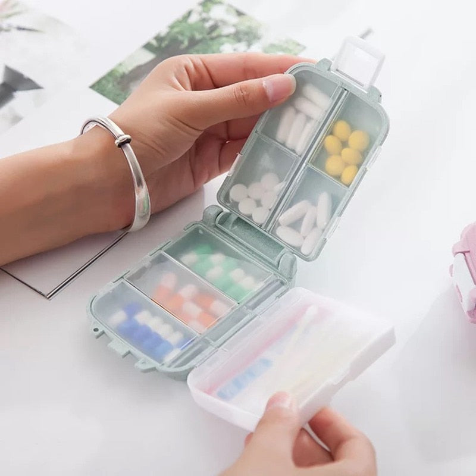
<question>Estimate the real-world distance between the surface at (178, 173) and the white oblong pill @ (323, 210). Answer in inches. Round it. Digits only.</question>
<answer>3</answer>
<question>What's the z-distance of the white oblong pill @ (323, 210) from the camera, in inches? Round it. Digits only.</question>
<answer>22</answer>
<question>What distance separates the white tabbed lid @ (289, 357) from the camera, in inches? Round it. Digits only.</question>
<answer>20</answer>
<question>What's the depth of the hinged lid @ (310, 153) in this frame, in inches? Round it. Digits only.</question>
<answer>22</answer>
